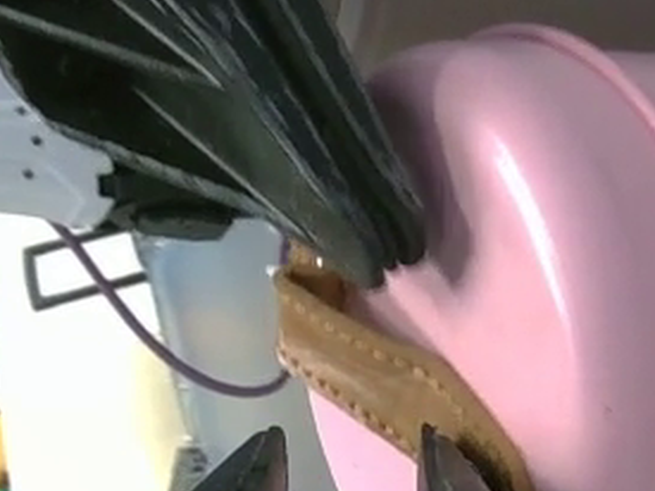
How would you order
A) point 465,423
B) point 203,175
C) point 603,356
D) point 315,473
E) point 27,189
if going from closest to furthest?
point 603,356
point 465,423
point 203,175
point 27,189
point 315,473

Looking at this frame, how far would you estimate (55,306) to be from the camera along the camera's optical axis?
221.8cm

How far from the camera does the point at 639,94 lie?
0.437 feet

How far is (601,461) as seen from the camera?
11.9cm

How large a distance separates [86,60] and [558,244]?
0.321 feet

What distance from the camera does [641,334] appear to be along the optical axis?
4.64 inches

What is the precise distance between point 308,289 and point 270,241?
21.22 inches

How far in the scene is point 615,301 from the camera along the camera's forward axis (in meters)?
0.12

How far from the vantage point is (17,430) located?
235.6cm

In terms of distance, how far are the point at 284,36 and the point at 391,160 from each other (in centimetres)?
2.3

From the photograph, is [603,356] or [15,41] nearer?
[603,356]

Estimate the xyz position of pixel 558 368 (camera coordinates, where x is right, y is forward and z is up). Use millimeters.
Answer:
(31, 122, -16)

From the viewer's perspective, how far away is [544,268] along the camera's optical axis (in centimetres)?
12.4

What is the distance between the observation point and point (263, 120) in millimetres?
139

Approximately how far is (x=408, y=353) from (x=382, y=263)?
0.059 feet

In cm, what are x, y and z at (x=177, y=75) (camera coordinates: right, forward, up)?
(-2.3, 14.8, 2.6)

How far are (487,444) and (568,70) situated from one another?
5.7cm

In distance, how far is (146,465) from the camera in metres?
1.55

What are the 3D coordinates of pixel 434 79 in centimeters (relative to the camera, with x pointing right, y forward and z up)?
(1.7, 14.7, 2.5)

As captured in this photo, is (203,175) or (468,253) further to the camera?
(203,175)

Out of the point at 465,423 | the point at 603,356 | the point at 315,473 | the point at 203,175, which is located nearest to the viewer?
the point at 603,356

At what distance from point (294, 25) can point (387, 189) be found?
2.6cm

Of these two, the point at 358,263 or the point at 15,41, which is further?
the point at 15,41
